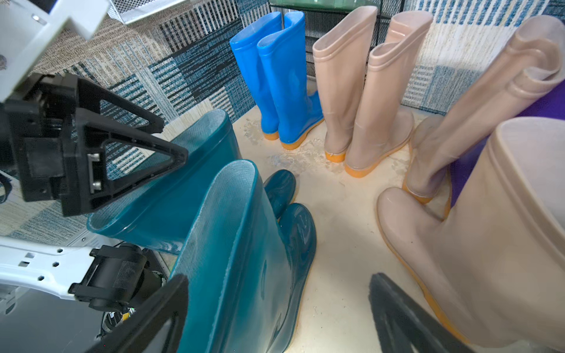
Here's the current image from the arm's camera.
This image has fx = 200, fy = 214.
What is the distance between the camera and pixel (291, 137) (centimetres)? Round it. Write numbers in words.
Fifty-five centimetres.
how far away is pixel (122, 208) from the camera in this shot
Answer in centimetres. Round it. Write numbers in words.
Nineteen centimetres.
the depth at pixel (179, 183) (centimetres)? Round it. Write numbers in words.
Twenty-two centimetres.
